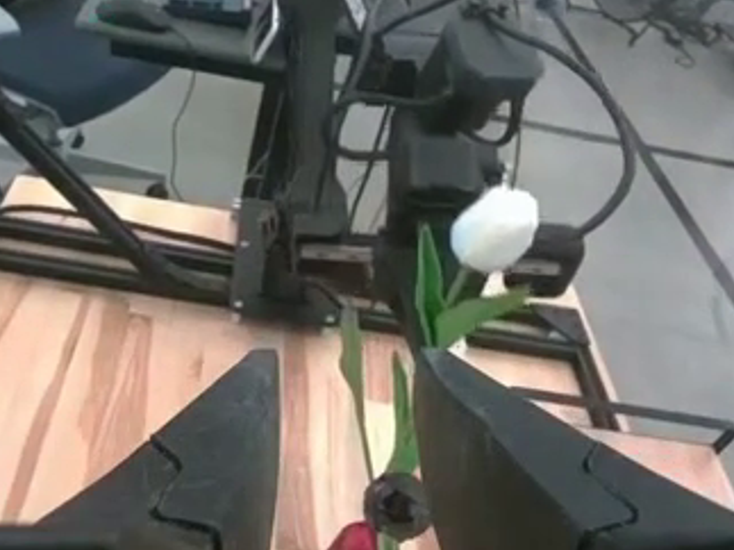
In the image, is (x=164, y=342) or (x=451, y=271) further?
(x=164, y=342)

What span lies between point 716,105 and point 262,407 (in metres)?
4.324

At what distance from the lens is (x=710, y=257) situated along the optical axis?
2.868 m

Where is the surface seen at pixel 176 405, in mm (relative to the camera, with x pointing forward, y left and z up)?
(728, 193, -131)

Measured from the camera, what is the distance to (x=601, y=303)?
98.68 inches

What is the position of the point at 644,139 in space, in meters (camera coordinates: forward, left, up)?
(3.464, -1.231, 0.611)

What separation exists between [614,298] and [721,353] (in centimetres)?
35.0

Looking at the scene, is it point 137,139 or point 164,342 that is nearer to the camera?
point 164,342

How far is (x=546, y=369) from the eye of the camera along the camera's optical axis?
920mm

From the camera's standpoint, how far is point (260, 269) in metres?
0.868

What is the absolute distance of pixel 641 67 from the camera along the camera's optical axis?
4.100 metres

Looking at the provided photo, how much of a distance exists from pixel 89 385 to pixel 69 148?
1.668 metres

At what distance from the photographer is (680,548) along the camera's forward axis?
2.04 inches

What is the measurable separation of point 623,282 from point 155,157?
163.3 centimetres

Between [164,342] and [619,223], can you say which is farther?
[619,223]

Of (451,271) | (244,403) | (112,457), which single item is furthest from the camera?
(112,457)

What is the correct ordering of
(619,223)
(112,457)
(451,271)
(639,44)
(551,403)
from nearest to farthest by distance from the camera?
(451,271), (112,457), (551,403), (619,223), (639,44)

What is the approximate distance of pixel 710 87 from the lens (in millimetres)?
4089

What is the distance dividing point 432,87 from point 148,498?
0.465 m

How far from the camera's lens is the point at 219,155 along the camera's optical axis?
2.500 metres

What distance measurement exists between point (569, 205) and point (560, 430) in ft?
9.627

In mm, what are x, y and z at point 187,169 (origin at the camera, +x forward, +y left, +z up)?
(2397, 600, 351)

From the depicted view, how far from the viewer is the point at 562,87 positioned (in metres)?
3.696
